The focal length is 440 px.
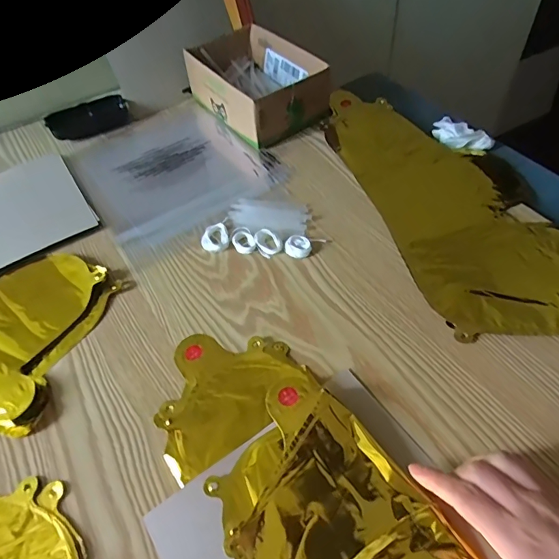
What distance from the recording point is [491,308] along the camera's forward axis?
0.41 metres

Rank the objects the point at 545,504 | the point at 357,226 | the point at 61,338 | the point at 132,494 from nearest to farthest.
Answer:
the point at 545,504
the point at 132,494
the point at 61,338
the point at 357,226

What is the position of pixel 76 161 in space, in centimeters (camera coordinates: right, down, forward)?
(-27.9, -16.2, 60.1)

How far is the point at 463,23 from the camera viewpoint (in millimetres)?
1308

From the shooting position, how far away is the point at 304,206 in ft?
1.68

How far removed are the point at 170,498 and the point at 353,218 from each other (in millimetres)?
333

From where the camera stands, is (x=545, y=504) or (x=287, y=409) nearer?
(x=545, y=504)

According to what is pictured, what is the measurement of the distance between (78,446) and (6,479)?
0.06 m

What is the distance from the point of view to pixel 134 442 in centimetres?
35.6

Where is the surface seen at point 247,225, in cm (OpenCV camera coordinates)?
(-3.6, -6.1, 49.2)

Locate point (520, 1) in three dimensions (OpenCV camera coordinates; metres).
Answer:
(0.681, -0.785, 1.240)

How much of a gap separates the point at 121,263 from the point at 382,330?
284 mm

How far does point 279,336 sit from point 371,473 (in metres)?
0.14

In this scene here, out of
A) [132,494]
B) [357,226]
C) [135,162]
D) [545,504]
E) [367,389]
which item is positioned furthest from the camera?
[135,162]

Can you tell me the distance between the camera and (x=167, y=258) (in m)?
0.48

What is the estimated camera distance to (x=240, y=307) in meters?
0.43

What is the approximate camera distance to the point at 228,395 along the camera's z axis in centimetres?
37.0

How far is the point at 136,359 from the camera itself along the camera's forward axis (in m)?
0.40

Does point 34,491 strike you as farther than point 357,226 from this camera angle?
No

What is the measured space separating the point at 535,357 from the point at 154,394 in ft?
1.08

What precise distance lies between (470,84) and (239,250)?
1.46 m

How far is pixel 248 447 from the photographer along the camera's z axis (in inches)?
13.25
